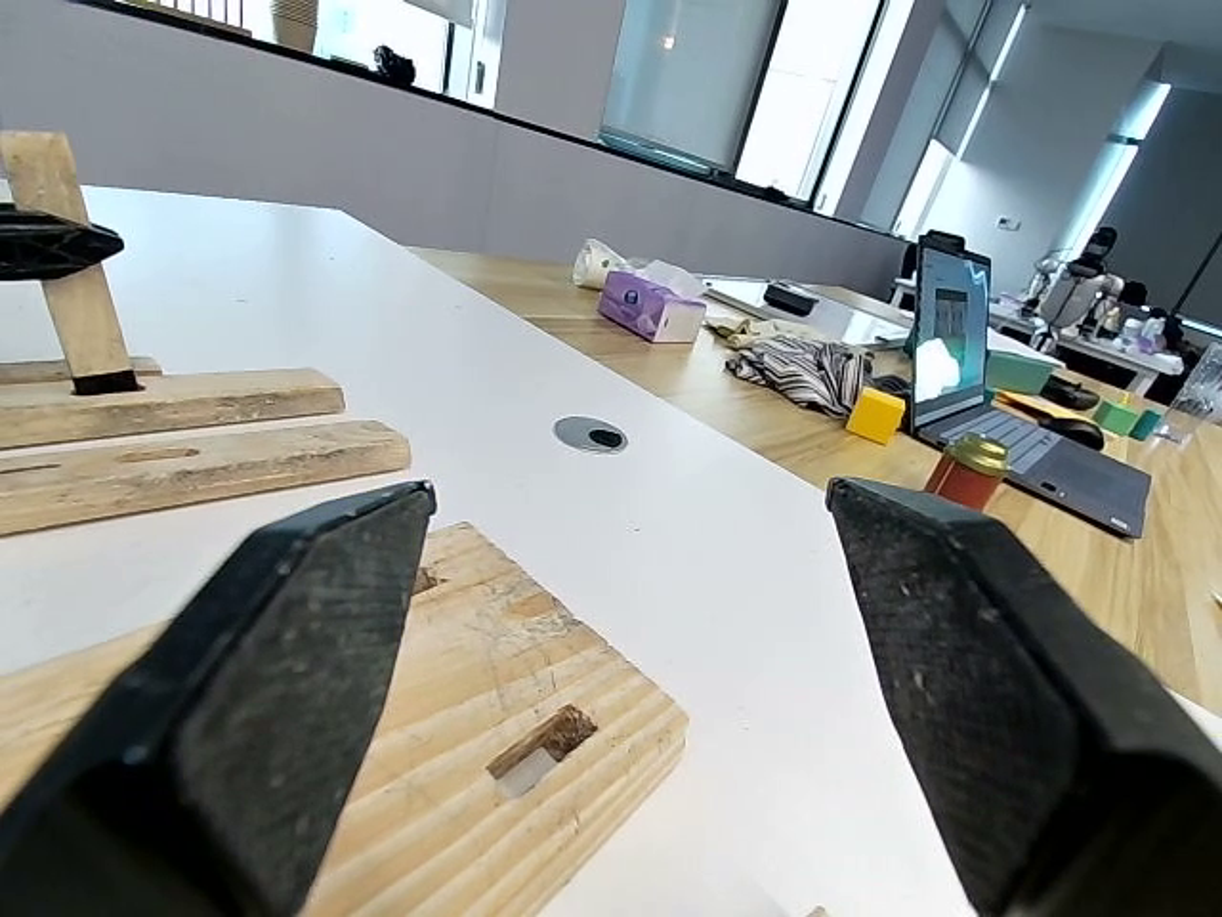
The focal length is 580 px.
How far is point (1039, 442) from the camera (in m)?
0.768
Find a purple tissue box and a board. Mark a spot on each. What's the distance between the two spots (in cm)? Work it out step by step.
Purple tissue box: at (634, 304), depth ≈ 79.5 cm
Board: at (65, 486), depth ≈ 25.3 cm
Gap across the image ≈ 35.7 cm
Depth gap = 79.5 - 25.3 = 54.2 cm
Distance = √(gap across the image² + depth gap²) = √(35.7² + 54.2²) = 64.9 cm
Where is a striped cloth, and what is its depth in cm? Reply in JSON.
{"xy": [816, 373], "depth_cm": 71.7}
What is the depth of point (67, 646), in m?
0.198
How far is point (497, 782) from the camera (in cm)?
16.5
